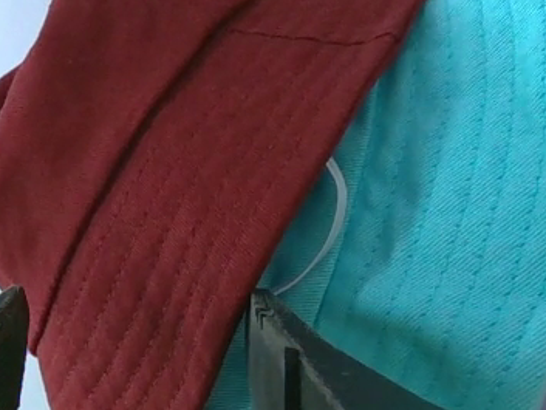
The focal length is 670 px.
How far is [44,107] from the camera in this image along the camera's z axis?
164 millimetres

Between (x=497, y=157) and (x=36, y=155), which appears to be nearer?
(x=497, y=157)

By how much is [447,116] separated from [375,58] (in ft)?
0.064

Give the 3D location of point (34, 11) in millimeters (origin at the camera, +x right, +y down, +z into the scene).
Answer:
(-319, -260, 855)

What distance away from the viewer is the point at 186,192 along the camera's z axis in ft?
0.496

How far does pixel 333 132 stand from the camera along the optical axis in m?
0.142

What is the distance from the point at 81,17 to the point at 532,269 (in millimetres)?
119

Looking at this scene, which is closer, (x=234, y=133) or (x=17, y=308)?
(x=17, y=308)

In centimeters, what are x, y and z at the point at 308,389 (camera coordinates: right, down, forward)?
(0.4, 2.5, 9.2)

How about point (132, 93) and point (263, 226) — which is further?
point (132, 93)

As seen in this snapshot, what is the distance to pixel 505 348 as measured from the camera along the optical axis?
131 mm

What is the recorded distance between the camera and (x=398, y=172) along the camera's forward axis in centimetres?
14.7

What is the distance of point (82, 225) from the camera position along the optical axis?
15.8cm

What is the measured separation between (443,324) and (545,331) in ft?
0.058

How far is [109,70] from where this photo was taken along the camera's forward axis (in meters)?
0.164

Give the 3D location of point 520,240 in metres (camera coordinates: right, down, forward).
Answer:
(0.046, 0.007, 0.134)

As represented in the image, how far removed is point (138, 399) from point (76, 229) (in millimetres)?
43

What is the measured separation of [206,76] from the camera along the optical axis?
0.527 ft

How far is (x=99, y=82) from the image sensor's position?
164 mm

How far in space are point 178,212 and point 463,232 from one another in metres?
0.060

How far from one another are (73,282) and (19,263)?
20mm
